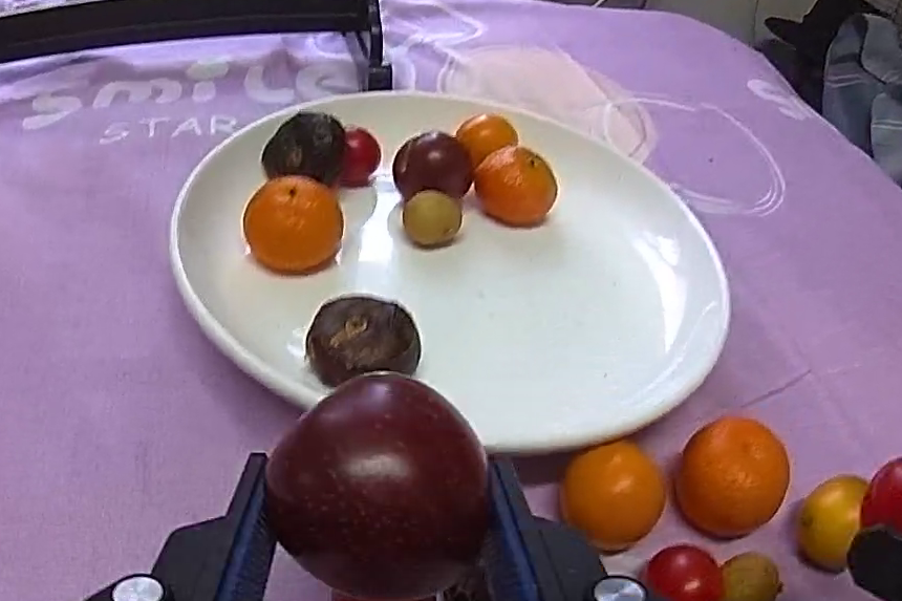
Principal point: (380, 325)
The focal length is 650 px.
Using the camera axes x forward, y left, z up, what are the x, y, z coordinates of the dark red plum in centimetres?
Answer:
9.5, -0.1, -2.6
